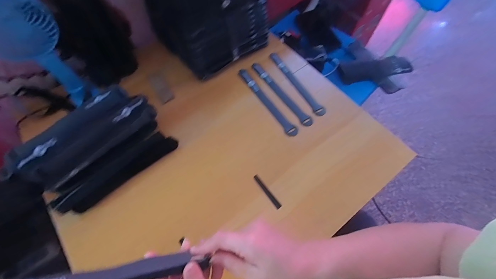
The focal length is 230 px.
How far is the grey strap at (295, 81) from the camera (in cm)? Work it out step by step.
Edges: (270, 54), (323, 115)
Real span: about 18.2 cm
Span in pixels = sqrt((323 - 270)^2 + (115 - 54)^2) = 81 px
Depth = focal length * real span / span in pixels = 230 * 18.2 / 81 = 51.7 cm
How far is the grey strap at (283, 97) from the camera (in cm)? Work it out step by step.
Edges: (252, 65), (311, 125)
Real span: about 18.5 cm
Span in pixels = sqrt((311 - 252)^2 + (125 - 65)^2) = 84 px
Depth = focal length * real span / span in pixels = 230 * 18.5 / 84 = 50.7 cm
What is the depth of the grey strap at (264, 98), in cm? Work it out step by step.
Edges: (238, 71), (295, 135)
Real span: about 18.4 cm
Span in pixels = sqrt((295 - 238)^2 + (135 - 71)^2) = 86 px
Depth = focal length * real span / span in pixels = 230 * 18.4 / 86 = 49.2 cm
